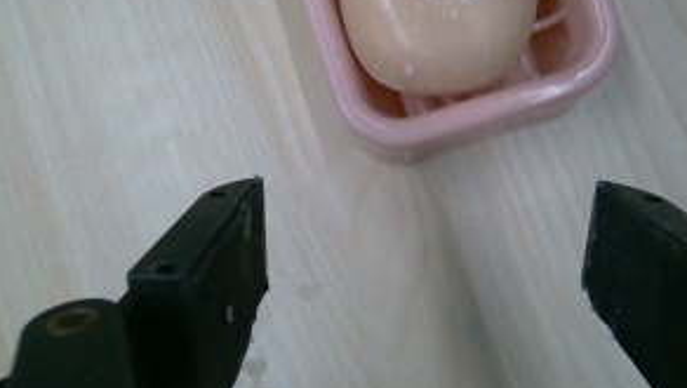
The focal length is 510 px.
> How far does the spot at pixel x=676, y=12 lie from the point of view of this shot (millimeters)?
168 millimeters from the camera.
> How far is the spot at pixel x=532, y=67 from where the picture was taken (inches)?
That's 6.1 inches.
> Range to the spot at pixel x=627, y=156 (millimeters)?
I'd estimate 168 millimeters.
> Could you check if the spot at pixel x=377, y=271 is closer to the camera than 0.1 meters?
No
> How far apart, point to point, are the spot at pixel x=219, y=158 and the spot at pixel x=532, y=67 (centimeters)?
Close to 11.0 centimeters.
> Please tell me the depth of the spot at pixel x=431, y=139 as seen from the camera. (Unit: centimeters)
About 14.6 centimeters.
